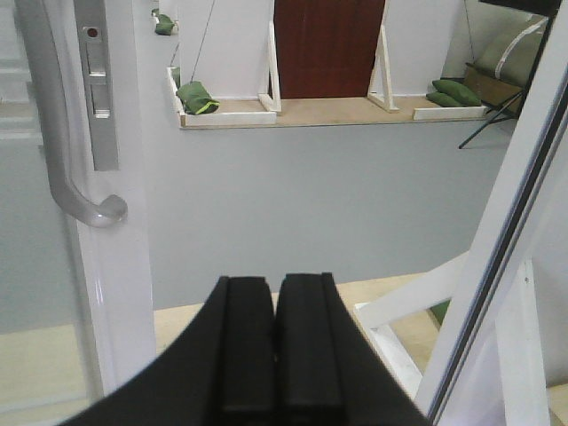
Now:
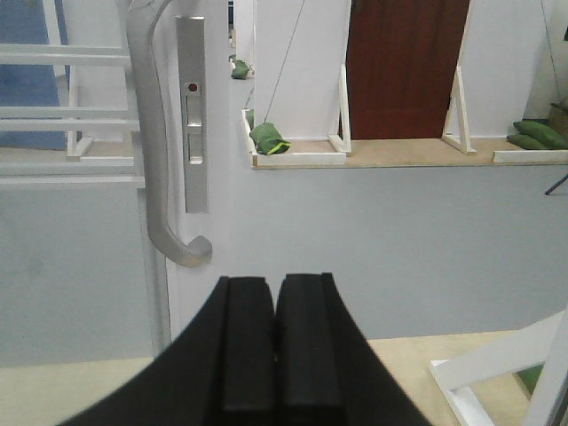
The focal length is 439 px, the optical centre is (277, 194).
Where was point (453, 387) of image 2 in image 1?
[374, 326]
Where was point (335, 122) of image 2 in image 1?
[264, 80]
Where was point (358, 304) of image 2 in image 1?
[288, 259]
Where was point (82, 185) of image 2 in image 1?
out of view
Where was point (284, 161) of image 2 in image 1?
[213, 120]
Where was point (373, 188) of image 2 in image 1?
[302, 147]
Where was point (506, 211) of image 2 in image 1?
[424, 165]
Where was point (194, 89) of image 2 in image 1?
[94, 34]
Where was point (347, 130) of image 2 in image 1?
[277, 89]
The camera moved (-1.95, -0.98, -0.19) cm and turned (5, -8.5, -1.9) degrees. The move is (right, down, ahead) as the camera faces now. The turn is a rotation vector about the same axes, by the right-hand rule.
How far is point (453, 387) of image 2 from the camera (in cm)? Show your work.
Same point in image 1: (374, 326)
Lens distortion: small
With the camera's turn undone = (374, 326) rotated by (-5, 8.5, 1.9) degrees = (444, 381)
Shift in x = 444 − 453 = -9 px, too small to triangulate
Estimated depth ≈ 118.9 cm
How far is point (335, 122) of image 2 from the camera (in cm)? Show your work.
Same point in image 1: (264, 80)
Lens distortion: small
With the camera's turn undone = (264, 80) rotated by (-5, 8.5, 1.9) degrees = (332, 120)
Shift in x = 332 − 335 = -3 px, too small to triangulate
Estimated depth ≈ 328.1 cm
